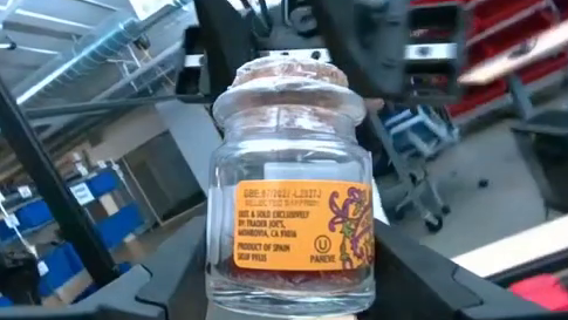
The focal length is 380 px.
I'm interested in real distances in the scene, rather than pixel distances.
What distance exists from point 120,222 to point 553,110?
363.3 centimetres

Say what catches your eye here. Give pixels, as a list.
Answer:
- cork-lidded glass spice jar [294,190]

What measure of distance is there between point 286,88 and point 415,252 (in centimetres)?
4.6

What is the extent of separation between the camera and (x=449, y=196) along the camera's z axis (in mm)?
3028

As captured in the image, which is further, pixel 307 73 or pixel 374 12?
pixel 374 12

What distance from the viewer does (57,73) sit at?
389.0cm

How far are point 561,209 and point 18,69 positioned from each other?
4.935 metres

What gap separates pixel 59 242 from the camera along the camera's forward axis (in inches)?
135.17

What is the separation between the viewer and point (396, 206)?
3060 mm

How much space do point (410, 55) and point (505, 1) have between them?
4.217 meters

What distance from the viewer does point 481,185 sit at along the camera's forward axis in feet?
9.596

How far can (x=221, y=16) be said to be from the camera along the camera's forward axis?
20.2cm

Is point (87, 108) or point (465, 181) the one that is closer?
point (465, 181)

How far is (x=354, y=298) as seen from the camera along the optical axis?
0.082 metres

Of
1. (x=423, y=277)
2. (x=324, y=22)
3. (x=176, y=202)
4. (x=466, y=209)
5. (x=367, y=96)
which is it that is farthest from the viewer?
(x=176, y=202)

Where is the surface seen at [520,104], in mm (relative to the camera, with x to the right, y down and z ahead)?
(1795, -419, 3027)

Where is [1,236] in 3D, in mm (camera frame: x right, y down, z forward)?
(-2489, 671, 3087)

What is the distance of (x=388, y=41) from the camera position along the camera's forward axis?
0.715 ft
